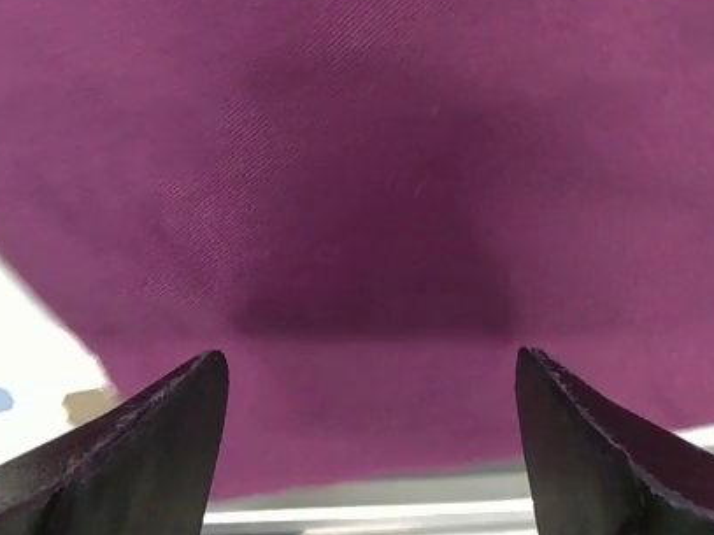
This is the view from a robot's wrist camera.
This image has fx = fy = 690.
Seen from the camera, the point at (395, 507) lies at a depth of 20.6 centimetres.
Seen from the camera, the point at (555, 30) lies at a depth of 11.0 centimetres.
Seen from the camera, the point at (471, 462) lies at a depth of 18.7 centimetres.
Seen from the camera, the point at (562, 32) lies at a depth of 11.0 centimetres.
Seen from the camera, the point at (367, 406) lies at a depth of 17.6 centimetres.
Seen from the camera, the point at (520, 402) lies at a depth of 14.2 centimetres.
